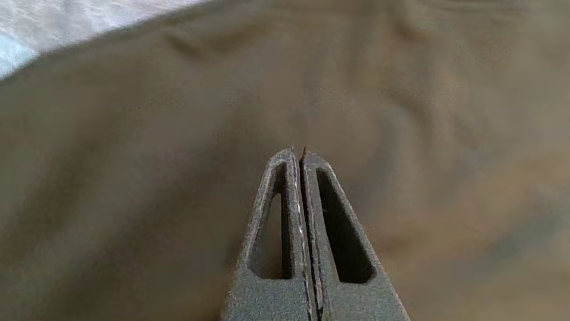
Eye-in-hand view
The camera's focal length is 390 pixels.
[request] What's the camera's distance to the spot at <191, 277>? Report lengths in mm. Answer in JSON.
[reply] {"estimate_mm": 121}
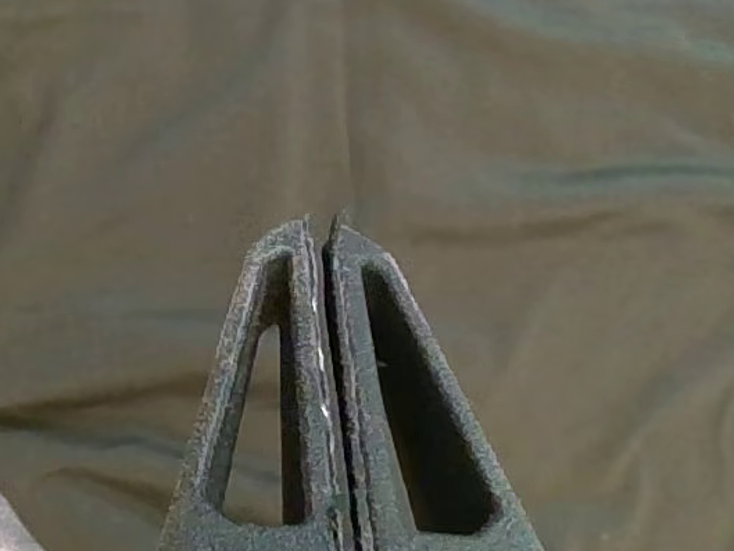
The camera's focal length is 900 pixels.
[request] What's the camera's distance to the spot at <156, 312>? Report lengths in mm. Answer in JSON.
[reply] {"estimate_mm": 237}
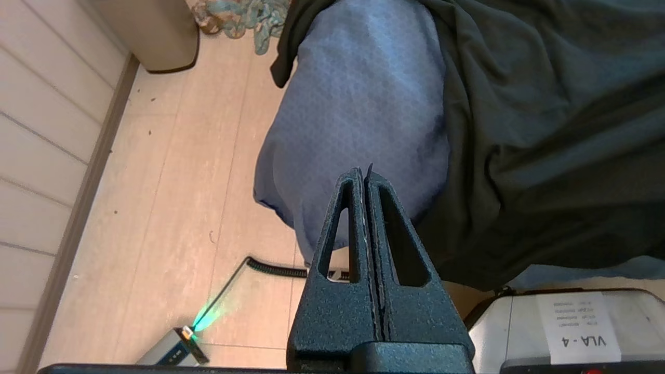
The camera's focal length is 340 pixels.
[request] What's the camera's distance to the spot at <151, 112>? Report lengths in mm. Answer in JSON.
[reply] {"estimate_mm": 1186}
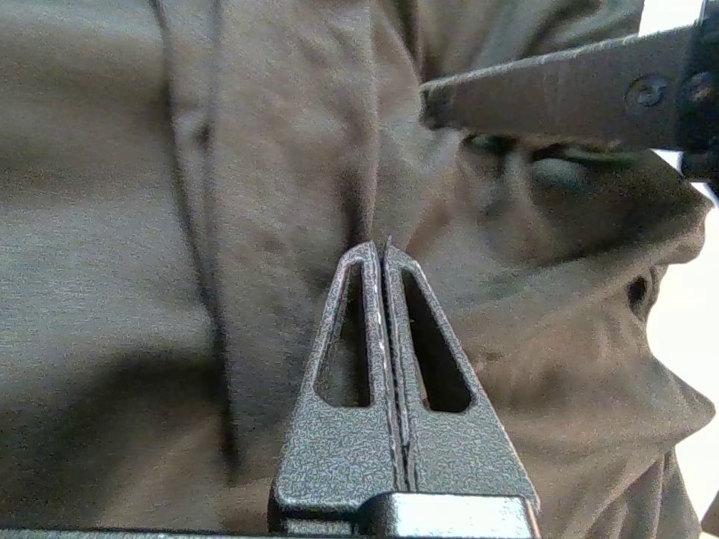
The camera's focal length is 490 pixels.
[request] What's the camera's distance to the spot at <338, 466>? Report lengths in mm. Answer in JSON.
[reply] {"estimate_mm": 73}
